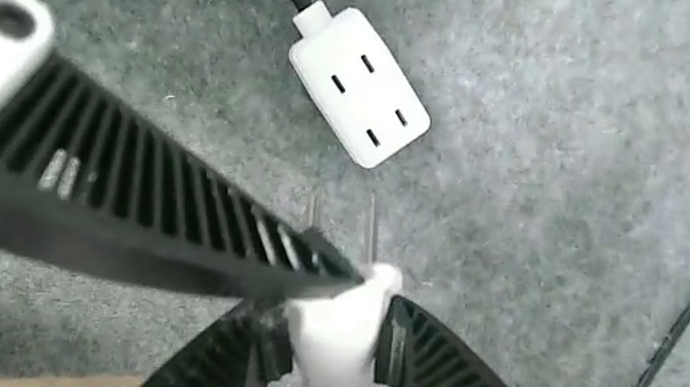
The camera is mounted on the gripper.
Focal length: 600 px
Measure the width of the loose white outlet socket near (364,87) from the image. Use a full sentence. From the image, the width of the loose white outlet socket near (364,87) is estimated at 32 mm.
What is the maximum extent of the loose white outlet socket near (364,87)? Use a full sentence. The true length of the loose white outlet socket near (364,87), not its pixel size, is 61 mm.
